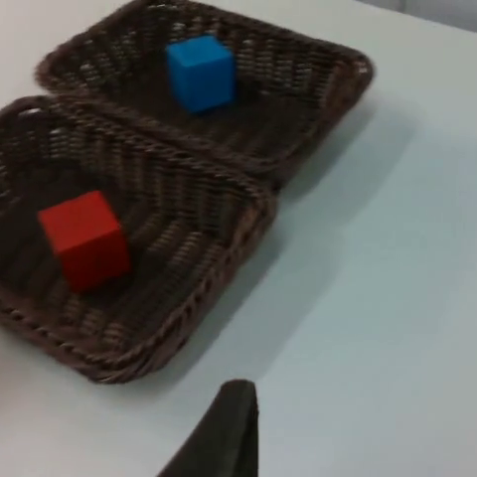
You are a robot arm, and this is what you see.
<question>Judging by the image, how wide do you think the blue cube at pixel (201, 72) is in centimeters?</question>
<answer>7.1 cm</answer>
<question>I need the width of the red cube at pixel (85, 238). In centimeters, please.</question>
<answer>4.8 cm</answer>
<question>which is deeper the blue cube at pixel (201, 72) or the red cube at pixel (85, 238)</question>
<answer>The blue cube</answer>
<question>In three-dimensional space, how far apart are the red cube at pixel (85, 238) and the blue cube at pixel (201, 72) in centimeters?</question>
<answer>22.5 cm</answer>
